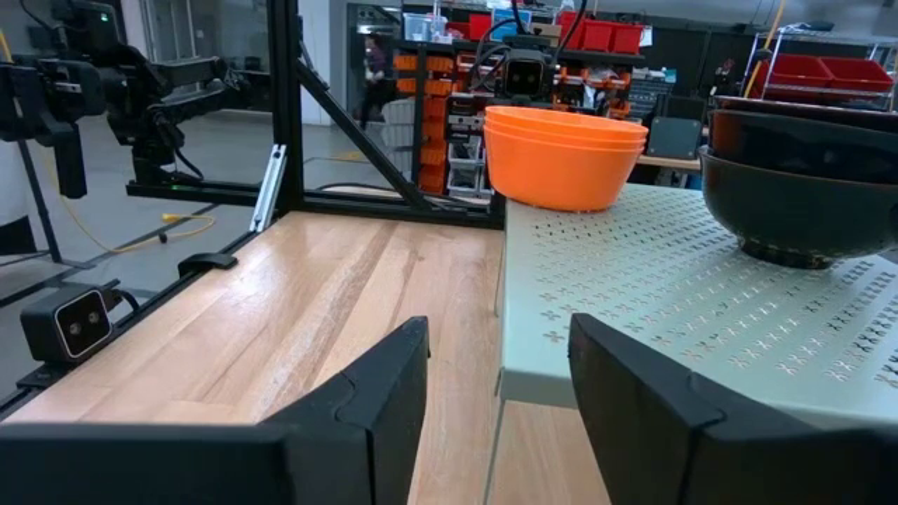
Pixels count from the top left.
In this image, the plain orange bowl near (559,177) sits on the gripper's right.
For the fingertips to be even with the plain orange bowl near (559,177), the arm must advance 21 cm.
